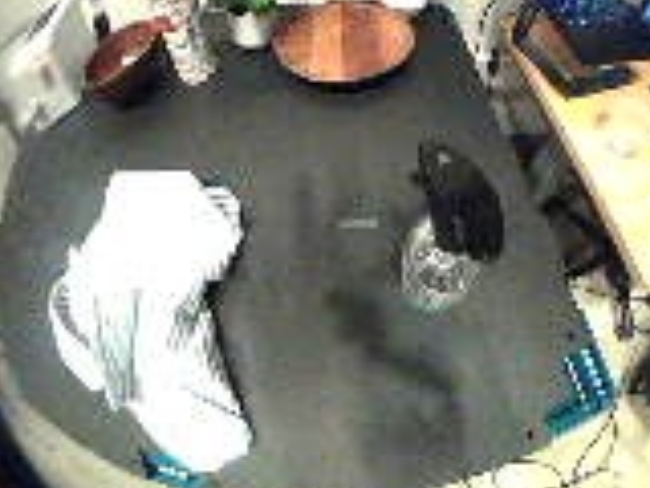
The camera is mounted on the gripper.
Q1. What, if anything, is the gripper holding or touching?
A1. Nothing that can be seen

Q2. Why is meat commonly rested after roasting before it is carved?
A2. Resting allows the meat to retain more of its juices when it is carved.

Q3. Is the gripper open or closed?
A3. The gripper's state is not discernible

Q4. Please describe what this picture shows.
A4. The picture shows a dark table with a crumpled white cloth on the left, a black object beside a clear, shiny item on the right, and a round wooden piece, a brown bowl and a plant along the far edge.

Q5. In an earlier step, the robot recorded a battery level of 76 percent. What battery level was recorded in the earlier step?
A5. 76 percent

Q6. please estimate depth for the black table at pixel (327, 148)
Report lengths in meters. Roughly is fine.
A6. 0.46 meters

